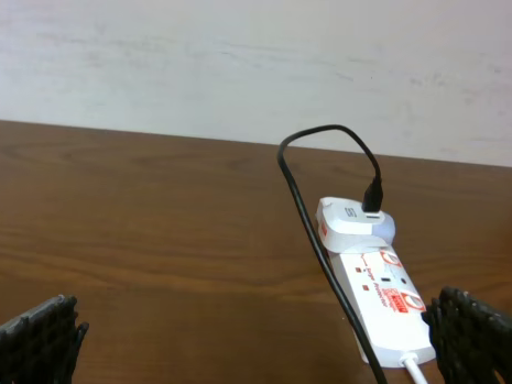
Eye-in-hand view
Give the horizontal offset in the image from the fingertips to the socket near (387, 292).
Answer:
Approximately 0.123 m to the right.
Quick check: fingertips to the white adapter near (352, 223), along the approach axis, how far?
Answer:
Close to 0.231 m.
I'd like the distance from the camera to the socket near (387, 292).
Answer:
About 0.311 m.
Looking at the image, is the white adapter near (352, 223) situated on the gripper's left or right?
Answer:
Looks like right.
